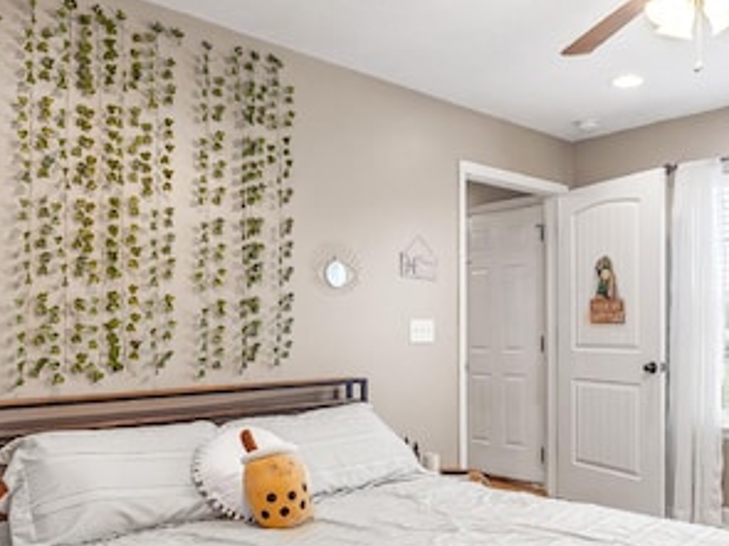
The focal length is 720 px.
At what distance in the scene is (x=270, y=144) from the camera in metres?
3.45

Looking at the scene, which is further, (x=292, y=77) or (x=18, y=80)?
(x=292, y=77)

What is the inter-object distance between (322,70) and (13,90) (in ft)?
4.47

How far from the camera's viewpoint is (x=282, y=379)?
11.1 feet

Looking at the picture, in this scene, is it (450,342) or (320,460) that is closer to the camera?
(320,460)

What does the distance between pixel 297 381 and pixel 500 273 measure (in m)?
2.56

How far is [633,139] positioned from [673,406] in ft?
5.75

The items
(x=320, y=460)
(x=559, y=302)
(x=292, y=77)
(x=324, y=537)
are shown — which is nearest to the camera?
(x=324, y=537)

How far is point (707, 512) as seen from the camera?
3.81 m

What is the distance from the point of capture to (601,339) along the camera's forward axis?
4.37 m

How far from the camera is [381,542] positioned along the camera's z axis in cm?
206

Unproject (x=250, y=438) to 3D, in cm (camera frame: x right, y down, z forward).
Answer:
(-37, 58, 253)

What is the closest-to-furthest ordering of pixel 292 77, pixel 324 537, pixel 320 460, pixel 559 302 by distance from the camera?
pixel 324 537, pixel 320 460, pixel 292 77, pixel 559 302

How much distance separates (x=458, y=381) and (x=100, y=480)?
223 cm

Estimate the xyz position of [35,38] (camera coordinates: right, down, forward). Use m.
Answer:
(-1.12, -0.81, 2.88)

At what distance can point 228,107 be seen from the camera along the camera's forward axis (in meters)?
3.33

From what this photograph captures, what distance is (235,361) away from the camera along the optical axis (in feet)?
10.7

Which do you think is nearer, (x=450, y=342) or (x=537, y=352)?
(x=450, y=342)

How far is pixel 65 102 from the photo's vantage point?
2.92 m

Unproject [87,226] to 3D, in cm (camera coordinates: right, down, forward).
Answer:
(-99, -16, 290)

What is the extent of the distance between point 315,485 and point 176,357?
0.85 m

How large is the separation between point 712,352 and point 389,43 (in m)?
2.45

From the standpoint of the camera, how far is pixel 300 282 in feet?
11.5
